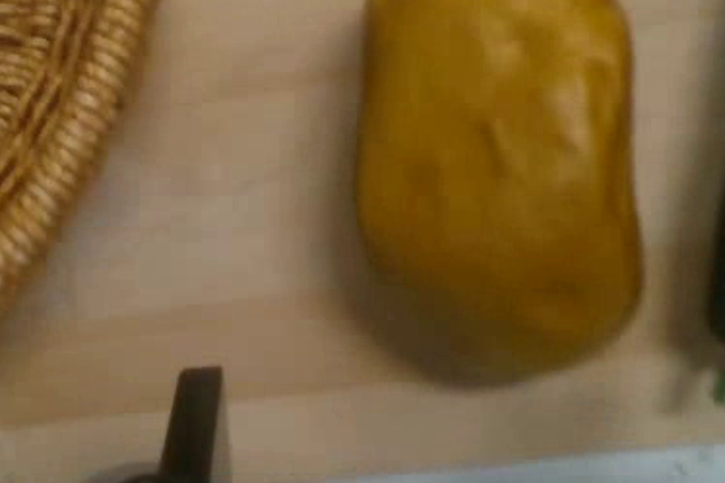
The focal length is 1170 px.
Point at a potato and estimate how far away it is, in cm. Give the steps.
Position in the image: (497, 146)
Endpoints: (357, 153), (630, 140)
Size in the image = √((630 − 357)² + (153 − 140)²) = 273 px
Real size ≈ 5.2 cm
Depth = focal length × real size / size in the image = 1170 × 5.2 / 273 = 22.3 cm
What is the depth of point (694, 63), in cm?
26.1
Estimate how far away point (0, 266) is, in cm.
22.0
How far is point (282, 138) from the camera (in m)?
0.277
